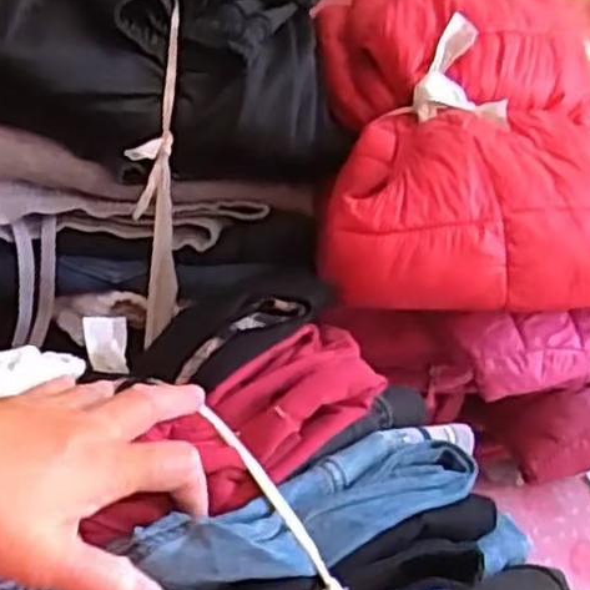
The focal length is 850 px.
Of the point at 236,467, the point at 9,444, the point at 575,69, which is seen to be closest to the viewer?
the point at 9,444

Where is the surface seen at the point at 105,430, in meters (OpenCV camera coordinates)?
(-0.080, 0.057, 0.358)

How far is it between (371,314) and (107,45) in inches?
9.62

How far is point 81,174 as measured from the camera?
1.966 feet

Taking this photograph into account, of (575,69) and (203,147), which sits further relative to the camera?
(575,69)

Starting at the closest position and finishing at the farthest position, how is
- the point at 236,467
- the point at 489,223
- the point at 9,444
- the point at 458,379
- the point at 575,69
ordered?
the point at 9,444
the point at 236,467
the point at 489,223
the point at 458,379
the point at 575,69

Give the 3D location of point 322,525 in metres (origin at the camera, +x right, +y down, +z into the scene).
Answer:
(0.013, 0.109, 0.397)

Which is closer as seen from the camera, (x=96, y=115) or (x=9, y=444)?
(x=9, y=444)

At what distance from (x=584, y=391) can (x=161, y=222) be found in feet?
1.111

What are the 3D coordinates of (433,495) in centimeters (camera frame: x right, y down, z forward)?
(7.0, 10.1, 42.4)

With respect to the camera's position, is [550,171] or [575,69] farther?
[575,69]

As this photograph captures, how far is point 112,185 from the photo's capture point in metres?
0.602

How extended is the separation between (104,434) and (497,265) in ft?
0.957

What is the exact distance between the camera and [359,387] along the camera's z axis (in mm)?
451

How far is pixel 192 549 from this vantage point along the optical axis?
1.136 feet

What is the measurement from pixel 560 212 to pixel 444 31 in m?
0.179

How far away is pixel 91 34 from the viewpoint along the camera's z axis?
0.548 meters

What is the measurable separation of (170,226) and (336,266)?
14.2cm

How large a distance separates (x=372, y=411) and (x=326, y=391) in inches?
1.64

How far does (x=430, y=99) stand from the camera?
24.75 inches

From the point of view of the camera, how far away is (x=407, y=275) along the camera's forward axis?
53.6 cm

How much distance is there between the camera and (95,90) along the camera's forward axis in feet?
1.822

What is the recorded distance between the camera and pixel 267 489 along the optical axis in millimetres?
406
